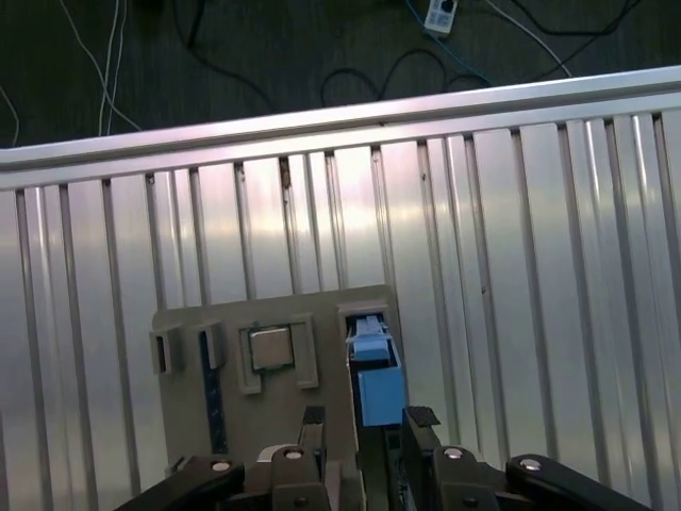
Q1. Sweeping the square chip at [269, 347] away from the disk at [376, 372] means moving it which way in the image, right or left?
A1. left

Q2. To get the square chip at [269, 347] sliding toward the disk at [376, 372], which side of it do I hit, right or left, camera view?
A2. left

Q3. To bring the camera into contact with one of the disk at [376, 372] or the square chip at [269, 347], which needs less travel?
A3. the disk

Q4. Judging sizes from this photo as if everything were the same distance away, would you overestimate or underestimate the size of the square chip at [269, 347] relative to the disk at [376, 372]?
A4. underestimate

